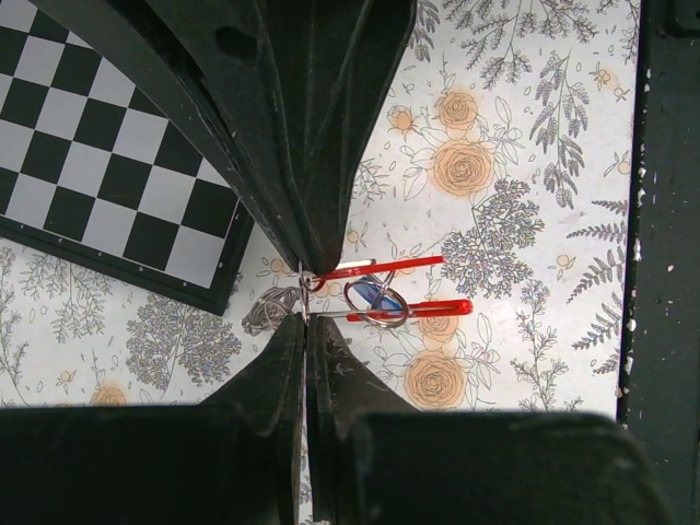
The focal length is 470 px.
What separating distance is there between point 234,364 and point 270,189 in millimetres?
247

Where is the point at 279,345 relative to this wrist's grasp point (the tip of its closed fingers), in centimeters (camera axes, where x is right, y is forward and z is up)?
(-0.5, -3.7, 0.1)

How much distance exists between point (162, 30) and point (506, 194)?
0.916ft

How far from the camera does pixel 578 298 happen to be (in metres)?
0.313

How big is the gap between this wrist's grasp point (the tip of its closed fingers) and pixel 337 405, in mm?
71

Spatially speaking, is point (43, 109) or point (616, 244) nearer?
point (616, 244)

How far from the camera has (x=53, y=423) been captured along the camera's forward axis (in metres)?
0.031

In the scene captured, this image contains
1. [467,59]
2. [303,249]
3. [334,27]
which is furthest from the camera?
[467,59]

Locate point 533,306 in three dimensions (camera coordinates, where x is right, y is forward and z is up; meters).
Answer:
(0.119, 0.315, -0.029)

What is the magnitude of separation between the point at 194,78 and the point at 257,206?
0.036 metres

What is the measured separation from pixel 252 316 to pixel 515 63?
0.255 meters

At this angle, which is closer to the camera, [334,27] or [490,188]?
[334,27]

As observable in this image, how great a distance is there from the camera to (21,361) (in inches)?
13.75

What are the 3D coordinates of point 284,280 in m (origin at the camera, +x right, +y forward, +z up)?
(-0.047, 0.335, -0.013)

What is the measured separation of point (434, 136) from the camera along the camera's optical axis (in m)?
0.334

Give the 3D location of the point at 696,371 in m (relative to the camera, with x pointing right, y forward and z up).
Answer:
(0.213, 0.301, -0.067)

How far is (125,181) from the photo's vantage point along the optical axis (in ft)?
1.094

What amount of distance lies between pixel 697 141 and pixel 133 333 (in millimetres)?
406

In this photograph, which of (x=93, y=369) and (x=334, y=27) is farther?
(x=93, y=369)

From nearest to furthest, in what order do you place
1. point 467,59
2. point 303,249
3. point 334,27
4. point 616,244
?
1. point 334,27
2. point 303,249
3. point 616,244
4. point 467,59

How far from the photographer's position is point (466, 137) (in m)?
0.332

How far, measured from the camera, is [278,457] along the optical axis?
0.047 meters

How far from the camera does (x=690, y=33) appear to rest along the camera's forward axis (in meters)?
0.320

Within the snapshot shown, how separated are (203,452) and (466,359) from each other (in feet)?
0.991

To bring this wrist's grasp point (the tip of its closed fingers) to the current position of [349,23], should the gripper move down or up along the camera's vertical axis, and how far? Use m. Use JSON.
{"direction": "up", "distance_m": 0.073}

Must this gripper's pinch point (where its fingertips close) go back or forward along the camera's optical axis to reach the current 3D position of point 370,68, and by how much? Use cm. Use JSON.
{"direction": "back", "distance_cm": 2.2}

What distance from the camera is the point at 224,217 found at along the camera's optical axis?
0.323 m
